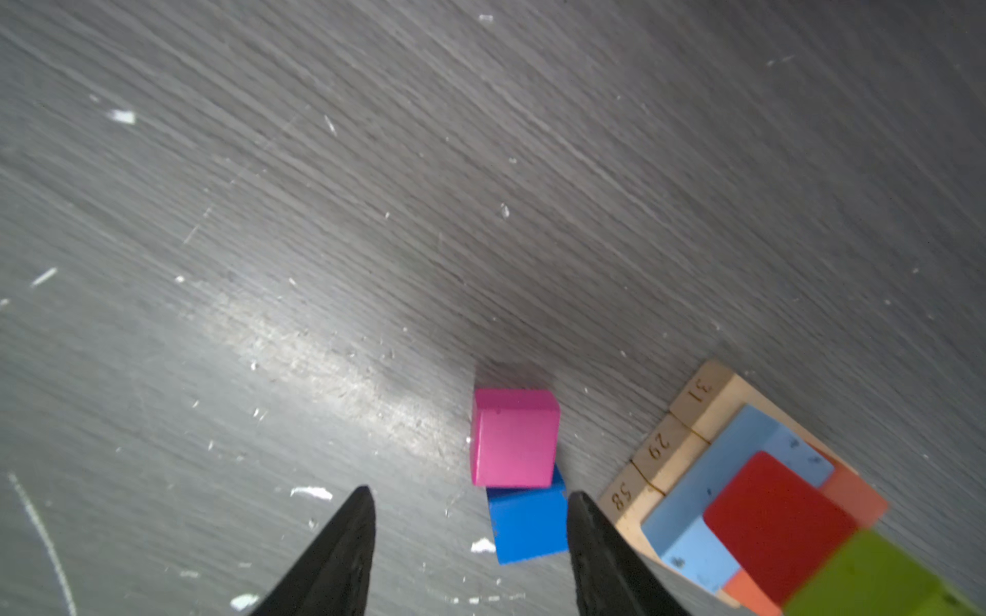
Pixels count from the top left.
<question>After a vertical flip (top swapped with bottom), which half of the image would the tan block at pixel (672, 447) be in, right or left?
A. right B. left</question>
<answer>A</answer>
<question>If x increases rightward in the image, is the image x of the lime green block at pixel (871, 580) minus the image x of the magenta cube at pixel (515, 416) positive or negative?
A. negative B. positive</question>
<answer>B</answer>
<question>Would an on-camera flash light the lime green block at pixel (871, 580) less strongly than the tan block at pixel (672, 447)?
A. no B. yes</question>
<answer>A</answer>
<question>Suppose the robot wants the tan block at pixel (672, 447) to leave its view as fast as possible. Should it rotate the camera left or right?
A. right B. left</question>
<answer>B</answer>
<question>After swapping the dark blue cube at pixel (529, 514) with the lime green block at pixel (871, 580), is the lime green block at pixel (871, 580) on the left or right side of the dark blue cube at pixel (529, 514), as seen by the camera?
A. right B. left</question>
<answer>B</answer>
